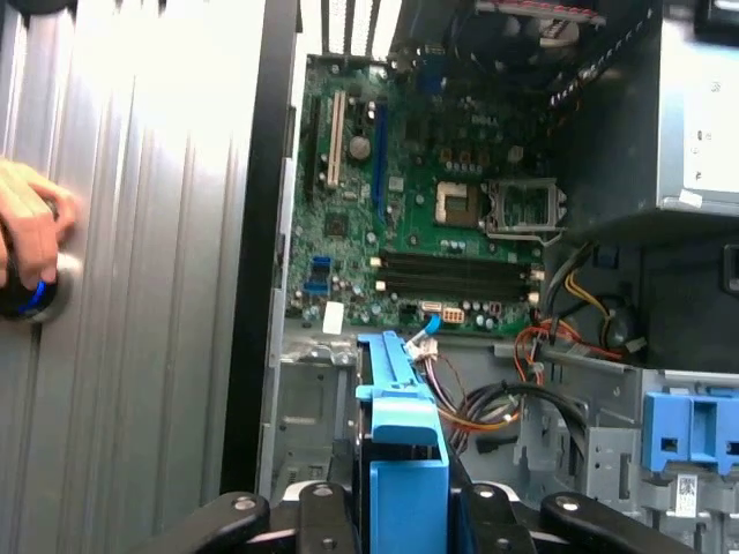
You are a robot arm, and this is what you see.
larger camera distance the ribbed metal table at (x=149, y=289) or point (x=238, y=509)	ribbed metal table at (x=149, y=289)
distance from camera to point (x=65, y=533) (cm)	40.2
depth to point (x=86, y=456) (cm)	40.7
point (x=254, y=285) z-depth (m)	0.253
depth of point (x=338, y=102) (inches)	16.5
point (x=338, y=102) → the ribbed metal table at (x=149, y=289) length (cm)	24.6
